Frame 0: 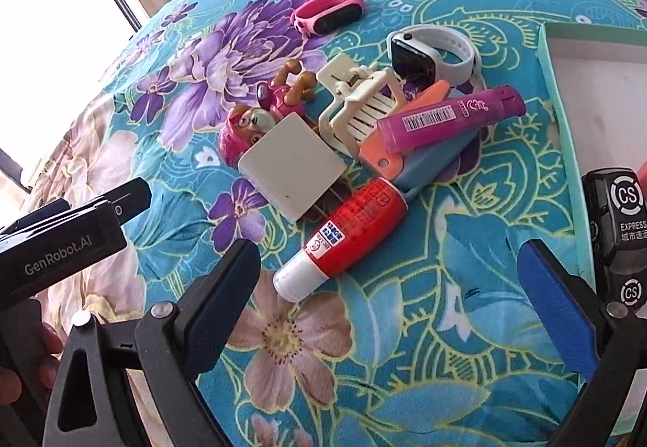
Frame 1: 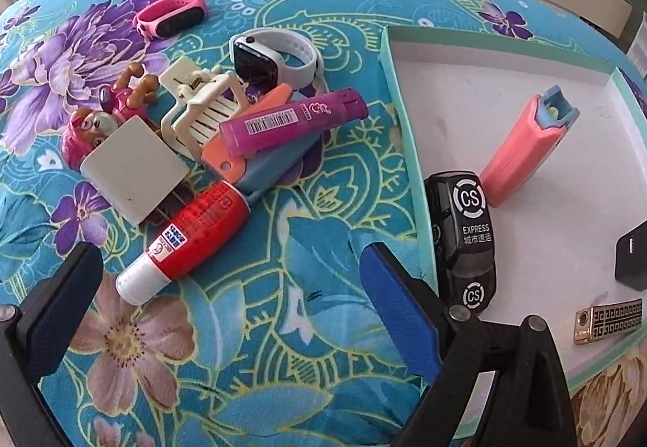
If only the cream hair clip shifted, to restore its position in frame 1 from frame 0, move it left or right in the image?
left
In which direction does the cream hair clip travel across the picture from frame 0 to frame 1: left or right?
left
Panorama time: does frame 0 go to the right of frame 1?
no
